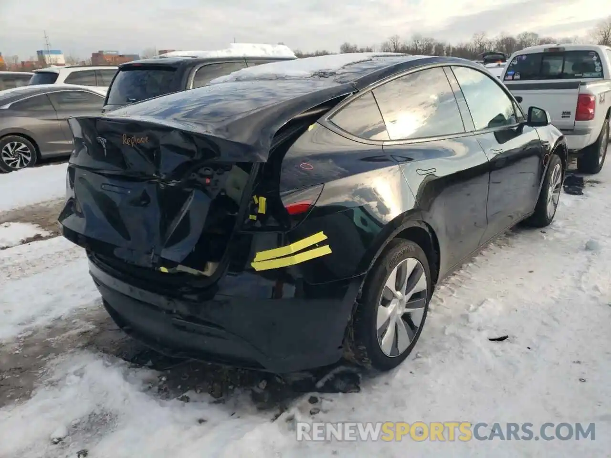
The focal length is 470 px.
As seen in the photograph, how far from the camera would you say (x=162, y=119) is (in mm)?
2215

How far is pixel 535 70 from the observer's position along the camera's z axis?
801 centimetres

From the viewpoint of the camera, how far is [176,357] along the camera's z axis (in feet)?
7.80

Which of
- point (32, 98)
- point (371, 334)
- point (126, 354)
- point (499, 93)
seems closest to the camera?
point (371, 334)

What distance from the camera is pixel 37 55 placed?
7788cm

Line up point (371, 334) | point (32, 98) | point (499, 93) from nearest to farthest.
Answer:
point (371, 334) < point (499, 93) < point (32, 98)

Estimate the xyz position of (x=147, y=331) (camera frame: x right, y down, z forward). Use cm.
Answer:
(-81, 53, 239)

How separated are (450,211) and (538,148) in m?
1.83

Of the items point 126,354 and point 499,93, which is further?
point 499,93

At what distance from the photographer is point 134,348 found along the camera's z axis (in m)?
2.92

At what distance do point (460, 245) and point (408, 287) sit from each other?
0.72m

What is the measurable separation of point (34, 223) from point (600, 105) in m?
7.67

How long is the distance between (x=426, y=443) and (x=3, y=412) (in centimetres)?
214

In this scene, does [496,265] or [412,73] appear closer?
[412,73]

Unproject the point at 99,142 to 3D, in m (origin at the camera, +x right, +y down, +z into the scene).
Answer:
(-1.02, -0.43, 2.30)

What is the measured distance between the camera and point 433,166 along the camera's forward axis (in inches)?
108

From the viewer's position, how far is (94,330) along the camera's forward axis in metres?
3.13

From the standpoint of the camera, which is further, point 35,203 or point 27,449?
point 35,203

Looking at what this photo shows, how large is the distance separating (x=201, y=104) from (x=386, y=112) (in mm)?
1028

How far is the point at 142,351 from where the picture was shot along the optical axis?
288 centimetres

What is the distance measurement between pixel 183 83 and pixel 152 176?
402 cm

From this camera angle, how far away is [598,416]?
2260 millimetres

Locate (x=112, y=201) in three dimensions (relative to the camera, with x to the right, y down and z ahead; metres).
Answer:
(-0.93, -0.13, 2.24)
